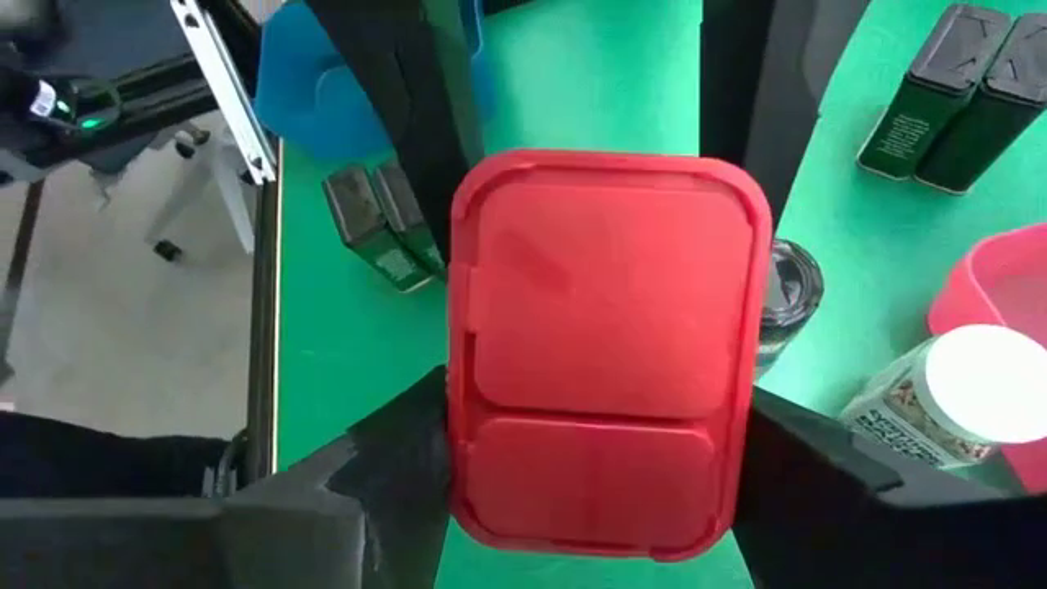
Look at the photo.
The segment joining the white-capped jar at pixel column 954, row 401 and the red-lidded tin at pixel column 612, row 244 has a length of 199 mm.
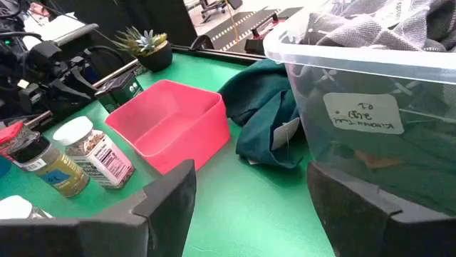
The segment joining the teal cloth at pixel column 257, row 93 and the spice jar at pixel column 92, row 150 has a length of 228 mm.
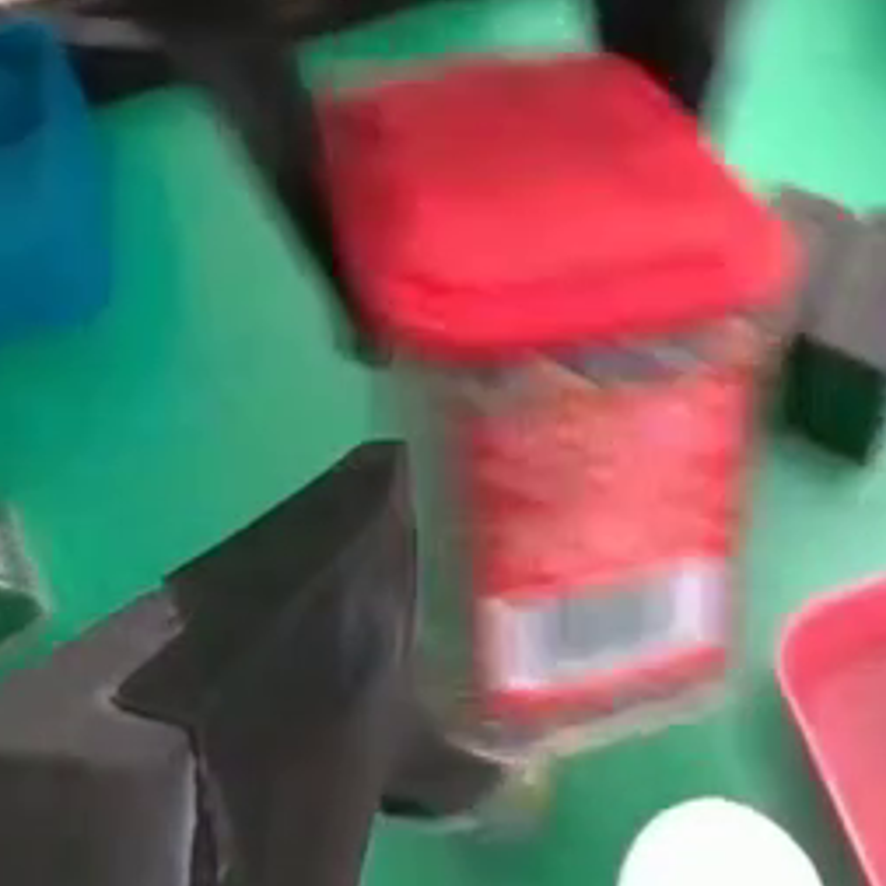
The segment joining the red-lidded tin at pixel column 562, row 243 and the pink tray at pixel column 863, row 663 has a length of 304 mm.
